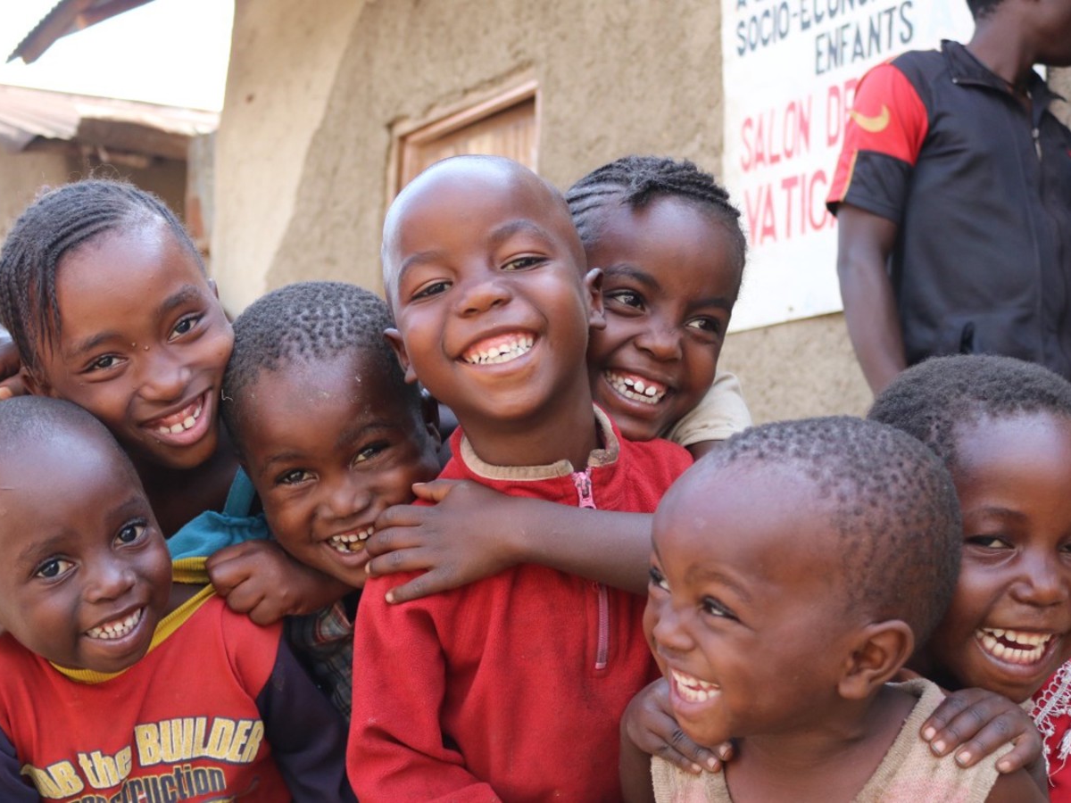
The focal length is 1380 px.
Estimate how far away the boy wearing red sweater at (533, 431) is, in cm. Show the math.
Endpoints: (525, 167), (481, 802)
True span ≈ 34.1 cm
Span in pixels = sqrt((525 - 481)^2 + (802 - 167)^2) = 637 px
Distance = focal length * true span / span in pixels = 1380 * 34.1 / 637 = 73.9 cm
